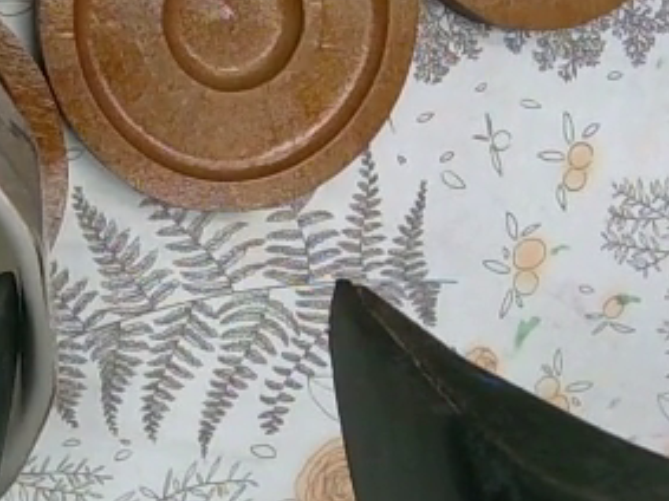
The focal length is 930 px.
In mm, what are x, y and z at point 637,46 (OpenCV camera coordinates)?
(98, -68, 320)

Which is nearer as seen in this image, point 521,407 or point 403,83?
point 521,407

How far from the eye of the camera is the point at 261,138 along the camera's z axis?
26.4 cm

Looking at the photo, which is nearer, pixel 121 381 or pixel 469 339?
pixel 121 381

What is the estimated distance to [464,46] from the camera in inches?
11.55

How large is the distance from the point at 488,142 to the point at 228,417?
4.72 inches

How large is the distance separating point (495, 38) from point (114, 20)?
4.85 inches

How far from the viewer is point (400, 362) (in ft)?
0.36

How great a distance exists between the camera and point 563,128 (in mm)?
317

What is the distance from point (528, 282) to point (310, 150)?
0.325ft

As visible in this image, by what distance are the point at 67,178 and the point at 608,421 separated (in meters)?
0.22

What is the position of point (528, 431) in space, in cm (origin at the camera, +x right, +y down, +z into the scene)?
(1.7, 1.6, 9.0)

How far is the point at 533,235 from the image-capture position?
1.060 ft

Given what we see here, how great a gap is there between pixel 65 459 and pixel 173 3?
0.454 ft

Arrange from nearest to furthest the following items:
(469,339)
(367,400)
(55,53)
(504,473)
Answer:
(504,473), (367,400), (55,53), (469,339)

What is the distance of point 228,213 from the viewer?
0.28 metres

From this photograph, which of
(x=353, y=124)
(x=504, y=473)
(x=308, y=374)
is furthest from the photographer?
(x=308, y=374)

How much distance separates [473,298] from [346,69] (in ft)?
0.31

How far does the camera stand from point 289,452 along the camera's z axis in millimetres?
306

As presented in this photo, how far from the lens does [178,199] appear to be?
0.26 m

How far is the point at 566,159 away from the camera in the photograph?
0.32m

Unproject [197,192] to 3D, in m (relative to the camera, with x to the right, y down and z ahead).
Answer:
(-0.039, -0.016, 0.259)
